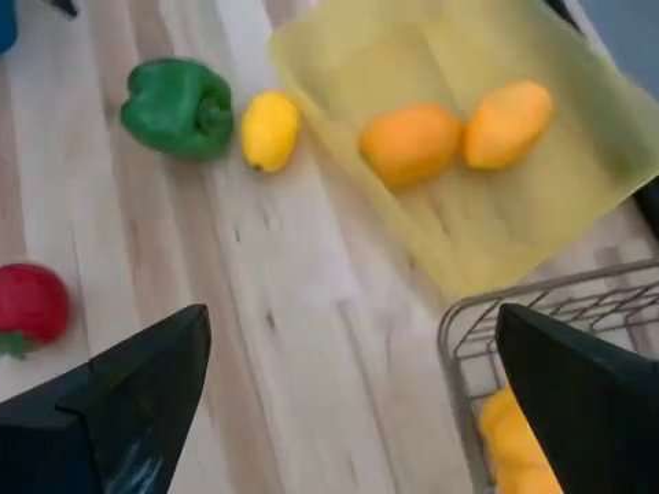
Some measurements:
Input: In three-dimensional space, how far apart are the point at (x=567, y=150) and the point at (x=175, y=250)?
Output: approximately 33.5 cm
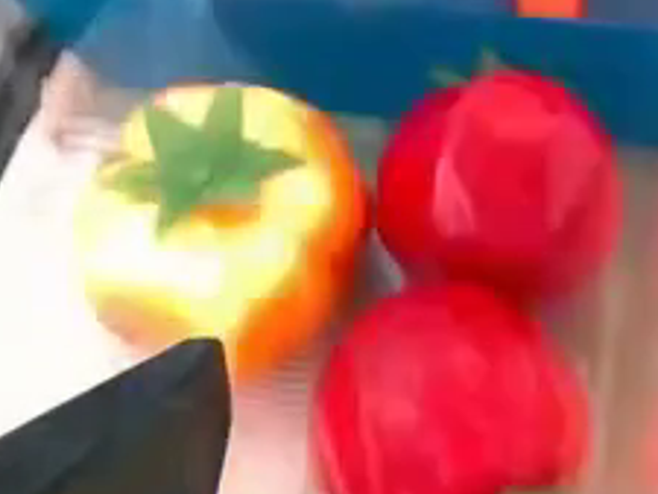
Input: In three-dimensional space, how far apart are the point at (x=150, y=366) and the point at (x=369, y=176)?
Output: approximately 20.1 cm
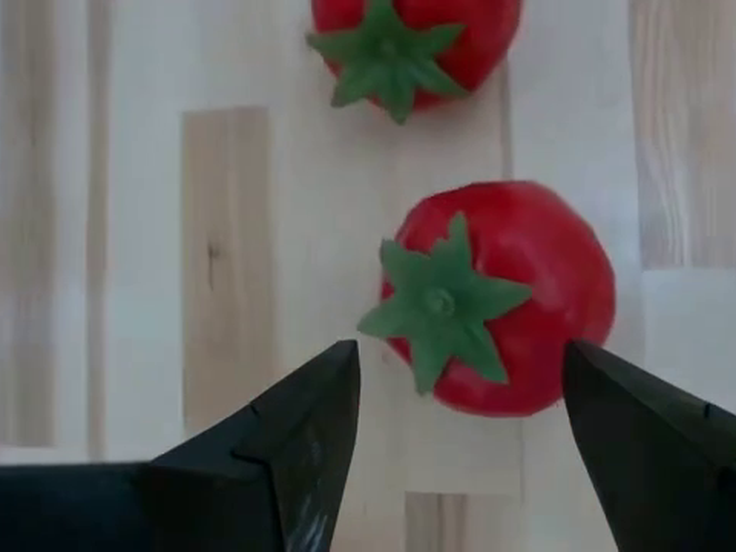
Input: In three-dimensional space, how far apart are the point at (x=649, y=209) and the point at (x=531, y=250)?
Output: approximately 7.9 cm
